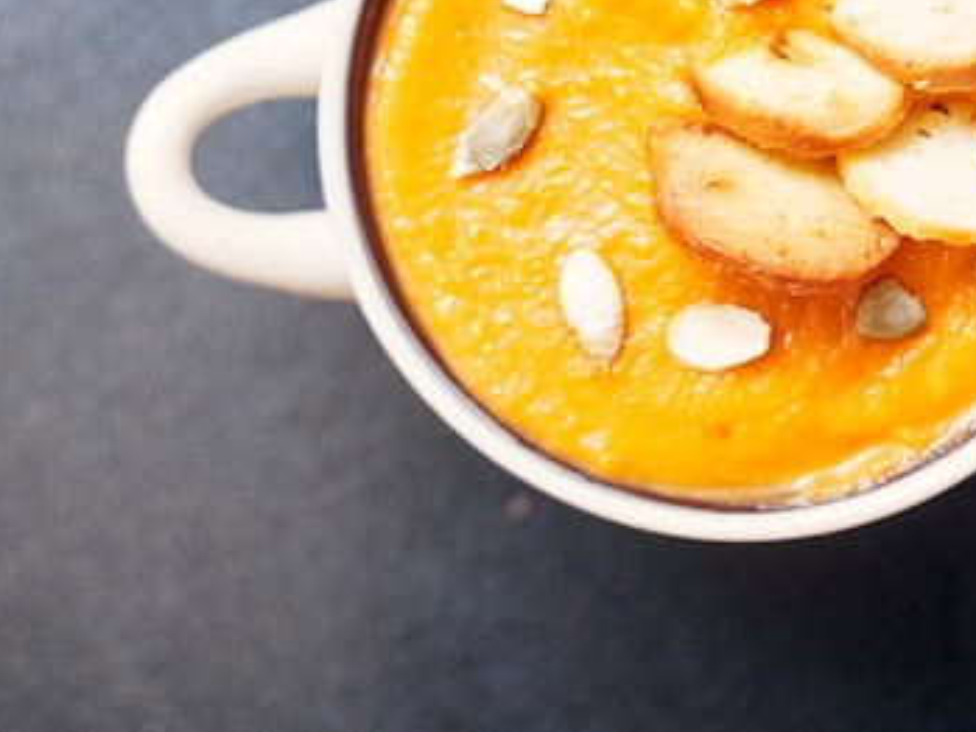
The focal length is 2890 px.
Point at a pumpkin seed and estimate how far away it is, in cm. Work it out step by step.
Pixel: (591, 303)
Opposite edges: (577, 250), (608, 361)
Size in pixels = √((608 − 577)² + (361 − 250)²) = 115 px
Actual size ≈ 1.7 cm
Depth = focal length × actual size / size in pixels = 2890 × 1.7 / 115 = 42.7 cm
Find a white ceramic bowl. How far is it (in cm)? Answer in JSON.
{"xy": [345, 48], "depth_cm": 41.5}
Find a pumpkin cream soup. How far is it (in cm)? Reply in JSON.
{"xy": [748, 121], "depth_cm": 40.3}
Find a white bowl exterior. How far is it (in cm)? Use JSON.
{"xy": [680, 509], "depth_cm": 41.6}
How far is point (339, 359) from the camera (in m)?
0.50
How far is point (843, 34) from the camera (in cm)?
41.4
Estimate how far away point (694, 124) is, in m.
0.41
